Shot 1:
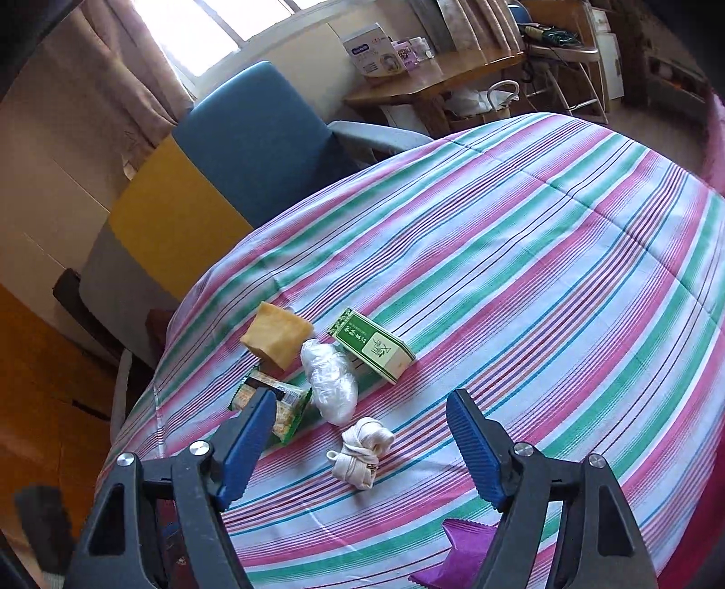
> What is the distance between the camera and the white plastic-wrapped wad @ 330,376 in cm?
21.6
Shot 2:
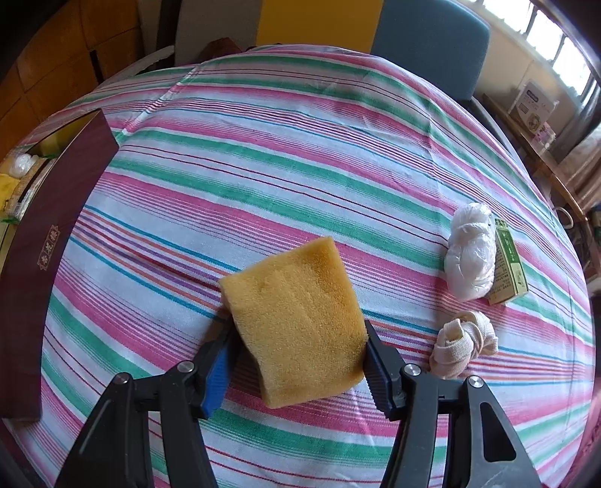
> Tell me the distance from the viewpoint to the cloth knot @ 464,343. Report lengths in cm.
10.0
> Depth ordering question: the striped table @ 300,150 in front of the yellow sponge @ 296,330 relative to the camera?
No
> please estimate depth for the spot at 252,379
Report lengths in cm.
10.6
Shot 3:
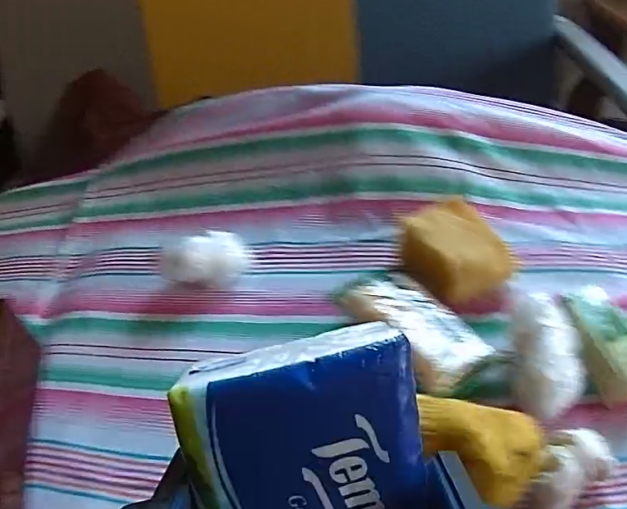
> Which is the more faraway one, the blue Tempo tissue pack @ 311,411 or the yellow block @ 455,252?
yellow block
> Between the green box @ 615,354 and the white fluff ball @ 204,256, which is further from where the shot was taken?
white fluff ball
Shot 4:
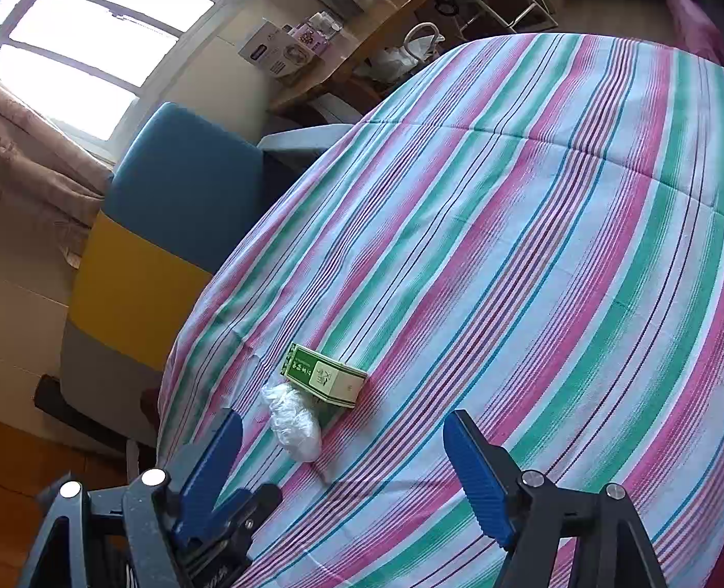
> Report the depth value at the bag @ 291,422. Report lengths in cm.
22.7
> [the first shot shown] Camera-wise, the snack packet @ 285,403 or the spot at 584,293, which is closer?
spot at 584,293
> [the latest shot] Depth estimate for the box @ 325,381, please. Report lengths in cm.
22.5
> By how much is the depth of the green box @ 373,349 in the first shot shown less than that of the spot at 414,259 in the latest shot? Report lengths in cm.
4.1
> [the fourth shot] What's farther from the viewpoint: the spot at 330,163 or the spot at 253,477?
spot at 330,163
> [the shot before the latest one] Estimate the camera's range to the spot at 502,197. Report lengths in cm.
40.1
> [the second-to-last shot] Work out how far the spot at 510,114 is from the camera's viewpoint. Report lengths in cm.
43.7
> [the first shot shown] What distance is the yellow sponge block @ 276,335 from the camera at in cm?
28.0
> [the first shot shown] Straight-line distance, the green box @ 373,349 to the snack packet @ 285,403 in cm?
9.8
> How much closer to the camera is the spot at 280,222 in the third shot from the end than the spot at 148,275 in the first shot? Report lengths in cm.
60.2
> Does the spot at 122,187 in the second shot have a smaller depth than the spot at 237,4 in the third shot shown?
Yes
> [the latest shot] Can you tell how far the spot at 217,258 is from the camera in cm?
82.8
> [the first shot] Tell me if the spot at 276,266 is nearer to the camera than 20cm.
No
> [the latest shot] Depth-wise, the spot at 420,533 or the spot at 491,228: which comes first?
spot at 420,533
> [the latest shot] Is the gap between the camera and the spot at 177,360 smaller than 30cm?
No
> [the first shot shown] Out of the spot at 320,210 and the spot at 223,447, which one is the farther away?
spot at 320,210
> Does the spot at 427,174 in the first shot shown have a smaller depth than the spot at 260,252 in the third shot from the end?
No
